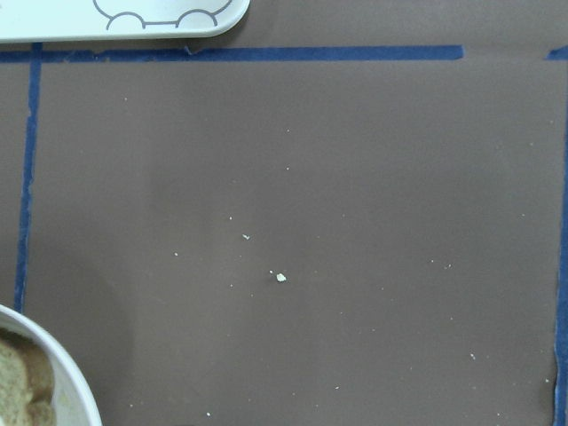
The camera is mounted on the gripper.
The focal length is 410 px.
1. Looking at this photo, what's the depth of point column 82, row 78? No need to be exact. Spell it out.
Thirty-two centimetres.
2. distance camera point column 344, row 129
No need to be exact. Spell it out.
Twenty-nine centimetres.
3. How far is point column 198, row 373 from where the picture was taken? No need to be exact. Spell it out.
Thirty centimetres.
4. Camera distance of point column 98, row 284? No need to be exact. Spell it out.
Thirty-two centimetres.
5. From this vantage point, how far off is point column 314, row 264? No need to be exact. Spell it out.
Twenty-nine centimetres.
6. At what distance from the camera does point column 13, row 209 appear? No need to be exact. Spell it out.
Thirty-three centimetres.
